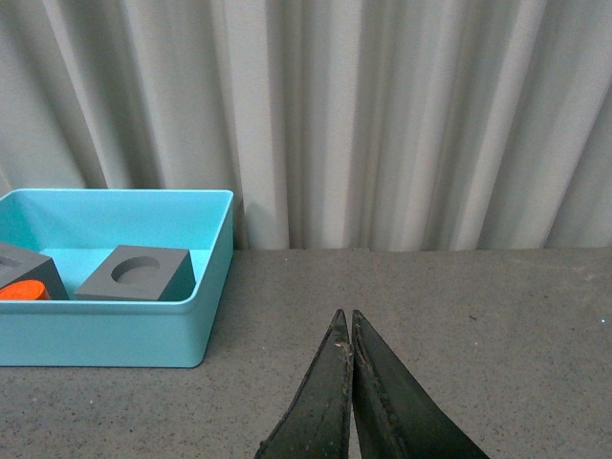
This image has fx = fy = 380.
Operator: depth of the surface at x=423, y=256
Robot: 0.593 metres.
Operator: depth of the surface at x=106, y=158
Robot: 0.524 metres.
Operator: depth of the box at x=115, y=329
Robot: 0.366 metres.
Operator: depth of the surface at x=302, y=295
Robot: 0.509 metres.
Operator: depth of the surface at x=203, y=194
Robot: 0.549 metres.
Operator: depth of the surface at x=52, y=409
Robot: 0.363 metres.
